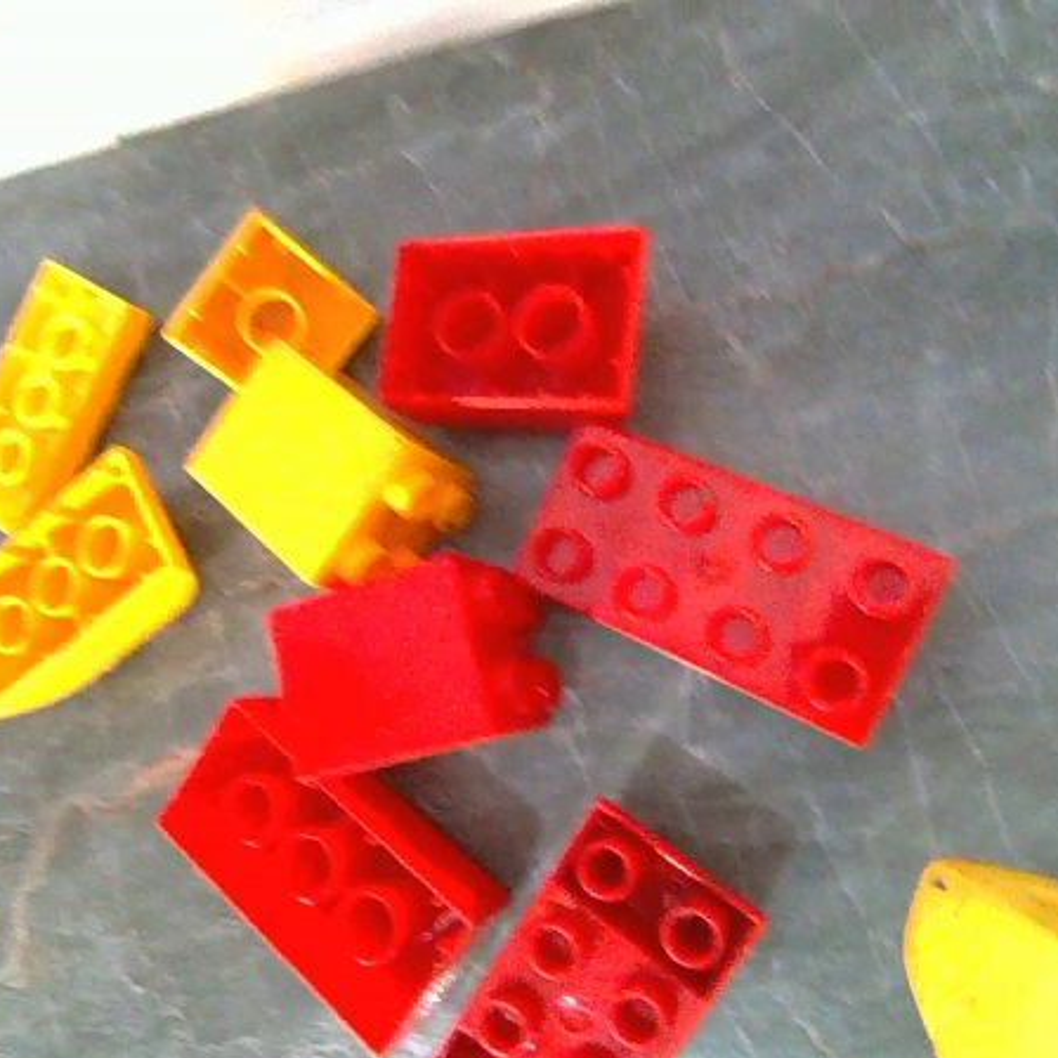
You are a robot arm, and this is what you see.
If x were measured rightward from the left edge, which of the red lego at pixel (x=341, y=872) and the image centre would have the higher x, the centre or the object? the centre
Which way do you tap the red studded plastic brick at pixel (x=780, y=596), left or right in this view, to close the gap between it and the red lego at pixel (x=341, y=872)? left
